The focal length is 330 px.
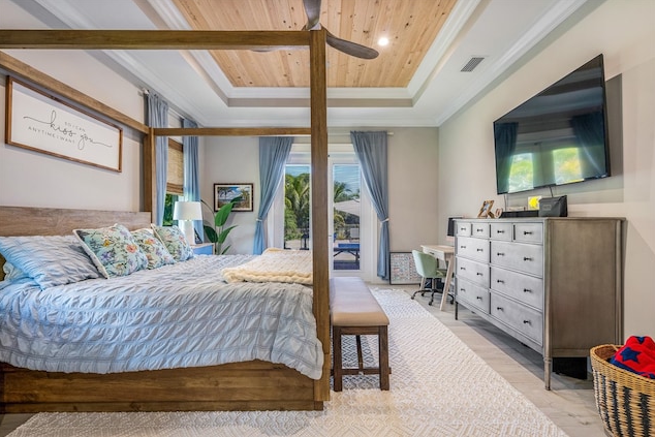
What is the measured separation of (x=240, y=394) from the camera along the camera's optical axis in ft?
6.16

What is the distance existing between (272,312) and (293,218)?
3821 mm

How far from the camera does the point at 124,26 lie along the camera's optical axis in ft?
9.05

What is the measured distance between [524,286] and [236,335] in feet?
6.45

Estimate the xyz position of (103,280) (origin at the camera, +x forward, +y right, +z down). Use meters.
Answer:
(2.11, -1.45, 0.40)

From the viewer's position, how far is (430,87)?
4.10m

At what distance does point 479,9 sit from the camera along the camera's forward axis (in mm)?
2670

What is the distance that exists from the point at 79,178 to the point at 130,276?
108 centimetres

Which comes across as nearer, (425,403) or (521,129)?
(425,403)

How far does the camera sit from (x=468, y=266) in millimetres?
3221

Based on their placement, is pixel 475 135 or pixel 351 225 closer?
pixel 475 135

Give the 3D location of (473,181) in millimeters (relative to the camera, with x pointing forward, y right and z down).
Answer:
(4161, 1864, -474)

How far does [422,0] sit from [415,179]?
3.01 m

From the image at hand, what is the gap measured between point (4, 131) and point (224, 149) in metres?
3.42

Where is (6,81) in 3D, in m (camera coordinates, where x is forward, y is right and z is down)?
(2.09, -2.06, -0.88)

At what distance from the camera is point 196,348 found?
179 cm

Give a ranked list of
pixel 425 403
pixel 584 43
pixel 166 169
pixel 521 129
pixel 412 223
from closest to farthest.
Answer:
pixel 425 403
pixel 584 43
pixel 521 129
pixel 166 169
pixel 412 223

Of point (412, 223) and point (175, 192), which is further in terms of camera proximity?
point (412, 223)

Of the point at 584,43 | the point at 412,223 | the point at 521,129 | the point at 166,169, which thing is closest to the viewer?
the point at 584,43

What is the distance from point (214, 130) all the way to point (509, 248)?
3.04m

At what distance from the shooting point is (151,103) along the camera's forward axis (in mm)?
3627

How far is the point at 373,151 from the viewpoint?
5.36 m

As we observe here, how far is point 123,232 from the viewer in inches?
104
